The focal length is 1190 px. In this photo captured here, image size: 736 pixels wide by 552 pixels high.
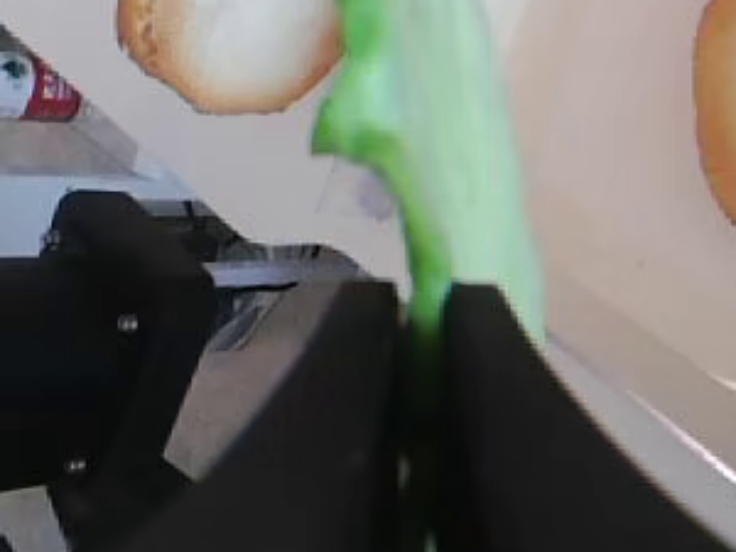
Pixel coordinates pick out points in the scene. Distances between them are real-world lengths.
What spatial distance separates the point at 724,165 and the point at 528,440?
0.249 metres

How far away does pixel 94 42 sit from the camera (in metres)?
0.563

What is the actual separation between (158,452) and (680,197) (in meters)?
0.294

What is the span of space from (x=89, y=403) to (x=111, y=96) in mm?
139

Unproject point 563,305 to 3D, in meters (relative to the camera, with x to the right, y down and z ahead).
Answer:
(0.060, 0.009, 0.368)

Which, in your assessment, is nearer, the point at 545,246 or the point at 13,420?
the point at 545,246

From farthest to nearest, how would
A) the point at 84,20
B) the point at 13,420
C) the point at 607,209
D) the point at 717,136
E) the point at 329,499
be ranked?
the point at 84,20 → the point at 13,420 → the point at 607,209 → the point at 717,136 → the point at 329,499

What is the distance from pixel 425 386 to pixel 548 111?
276 millimetres

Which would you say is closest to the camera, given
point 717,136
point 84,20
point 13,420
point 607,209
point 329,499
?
point 329,499

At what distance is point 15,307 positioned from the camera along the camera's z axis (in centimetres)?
50.0

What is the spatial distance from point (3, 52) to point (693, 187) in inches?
40.05

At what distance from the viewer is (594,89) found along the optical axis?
1.198 ft

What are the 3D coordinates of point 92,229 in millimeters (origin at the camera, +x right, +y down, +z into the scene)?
(-124, -22, 549)

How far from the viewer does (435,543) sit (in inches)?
4.72

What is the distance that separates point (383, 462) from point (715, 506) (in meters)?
0.266

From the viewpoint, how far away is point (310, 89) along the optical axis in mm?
427

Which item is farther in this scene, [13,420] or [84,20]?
[84,20]

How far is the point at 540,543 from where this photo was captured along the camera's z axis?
0.244 ft

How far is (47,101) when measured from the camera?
4.091 ft

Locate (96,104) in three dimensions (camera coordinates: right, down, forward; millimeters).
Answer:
(-127, -81, 562)

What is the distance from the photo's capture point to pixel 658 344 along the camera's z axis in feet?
1.158

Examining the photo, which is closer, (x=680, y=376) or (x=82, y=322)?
(x=680, y=376)

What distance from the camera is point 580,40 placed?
368mm
